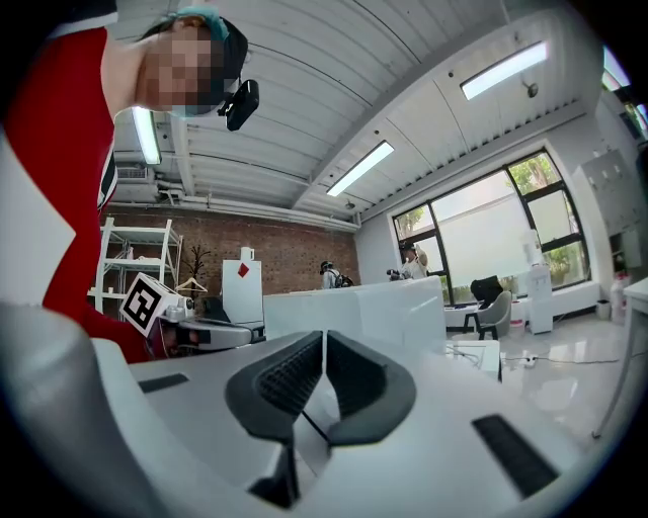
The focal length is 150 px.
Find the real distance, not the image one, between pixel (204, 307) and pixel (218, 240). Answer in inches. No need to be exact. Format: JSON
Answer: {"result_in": 54}
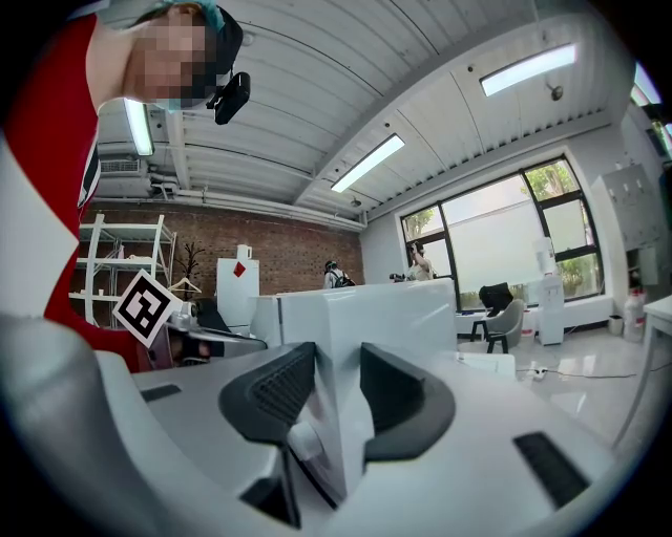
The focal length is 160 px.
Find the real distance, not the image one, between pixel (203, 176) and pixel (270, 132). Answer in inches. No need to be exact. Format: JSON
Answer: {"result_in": 52}
